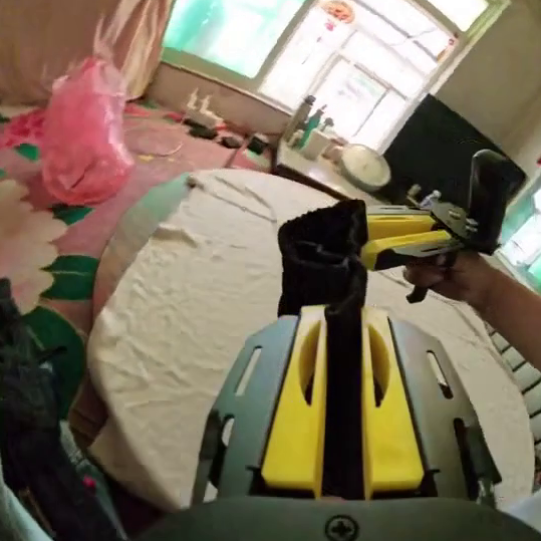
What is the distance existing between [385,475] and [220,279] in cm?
58.1

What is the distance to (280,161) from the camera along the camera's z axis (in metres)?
1.412

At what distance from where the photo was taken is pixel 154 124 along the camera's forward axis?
4.920ft

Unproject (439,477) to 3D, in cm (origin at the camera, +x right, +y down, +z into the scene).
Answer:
(3.8, 4.9, 4.6)

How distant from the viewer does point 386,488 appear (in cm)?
4.9

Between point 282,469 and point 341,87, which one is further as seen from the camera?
point 341,87

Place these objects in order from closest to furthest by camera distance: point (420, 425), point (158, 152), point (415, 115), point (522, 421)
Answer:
point (420, 425) → point (522, 421) → point (158, 152) → point (415, 115)

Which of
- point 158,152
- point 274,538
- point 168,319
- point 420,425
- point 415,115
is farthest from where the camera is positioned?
point 415,115

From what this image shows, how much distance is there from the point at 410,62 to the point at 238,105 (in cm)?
135.5

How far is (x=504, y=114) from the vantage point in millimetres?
1649

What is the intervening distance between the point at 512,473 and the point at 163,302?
985 millimetres

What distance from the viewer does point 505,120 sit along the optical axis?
1.671 m

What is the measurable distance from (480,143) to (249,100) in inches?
66.01

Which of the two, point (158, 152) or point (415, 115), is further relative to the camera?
point (415, 115)

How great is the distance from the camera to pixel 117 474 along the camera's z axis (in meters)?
0.310

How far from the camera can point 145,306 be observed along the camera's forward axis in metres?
0.483

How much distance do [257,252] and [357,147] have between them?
1.571 metres

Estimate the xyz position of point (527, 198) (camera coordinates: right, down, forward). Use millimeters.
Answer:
(1901, -651, 1533)

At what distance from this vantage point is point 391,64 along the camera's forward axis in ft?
5.810

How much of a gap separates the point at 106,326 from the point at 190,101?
176.4cm

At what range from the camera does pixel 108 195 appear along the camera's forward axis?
0.841 meters

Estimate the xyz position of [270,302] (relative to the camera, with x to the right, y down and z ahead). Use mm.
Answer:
(-1, 69, 621)
